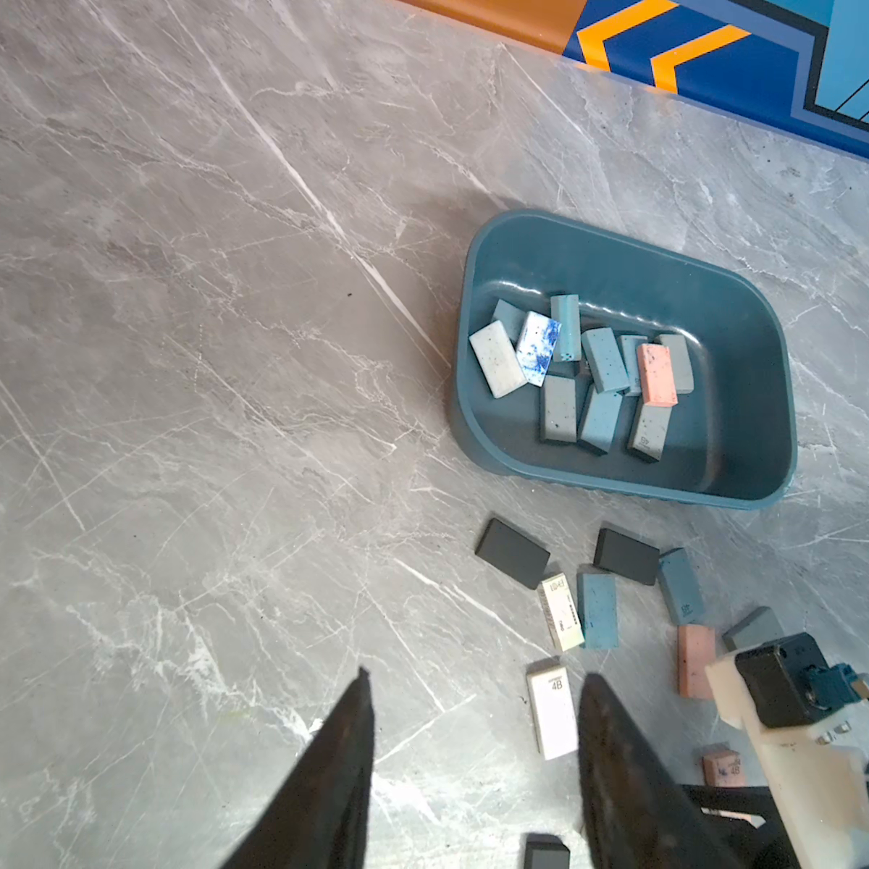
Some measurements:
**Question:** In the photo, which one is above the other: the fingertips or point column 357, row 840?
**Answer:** the fingertips

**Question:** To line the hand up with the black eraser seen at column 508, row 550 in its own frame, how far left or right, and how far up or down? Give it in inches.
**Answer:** 0.7 inches right and 4.7 inches down

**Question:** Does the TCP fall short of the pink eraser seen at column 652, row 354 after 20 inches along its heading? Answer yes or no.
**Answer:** no

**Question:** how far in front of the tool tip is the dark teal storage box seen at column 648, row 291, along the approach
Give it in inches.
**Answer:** 12.3 inches

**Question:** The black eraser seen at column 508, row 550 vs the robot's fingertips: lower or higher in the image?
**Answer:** higher

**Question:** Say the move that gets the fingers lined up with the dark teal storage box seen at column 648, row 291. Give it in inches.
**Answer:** 5.0 inches right and 0.3 inches up

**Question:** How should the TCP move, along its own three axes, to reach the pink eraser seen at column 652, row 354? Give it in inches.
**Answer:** 5.1 inches right, 1.3 inches down and 11.4 inches forward

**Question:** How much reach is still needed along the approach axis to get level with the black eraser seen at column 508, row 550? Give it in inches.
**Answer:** 7.2 inches

